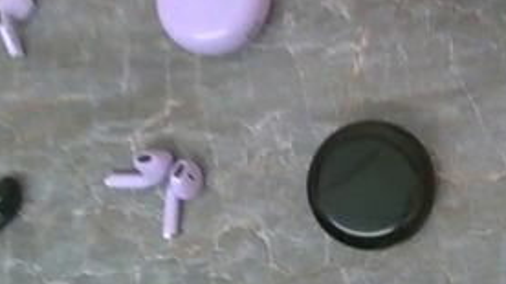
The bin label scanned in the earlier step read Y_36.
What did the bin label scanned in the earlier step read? Y_36
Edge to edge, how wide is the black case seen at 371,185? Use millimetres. 48
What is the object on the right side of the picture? A round, glossy black object resembling a case
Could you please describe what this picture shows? The picture shows light purple wireless earbuds, a rounded light purple object that is partly out of view, a round black object, and part of another dark object, all lying on a grey, veined surface.
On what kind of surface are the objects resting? The objects are resting on a grey, stone-like surface with pale veins.
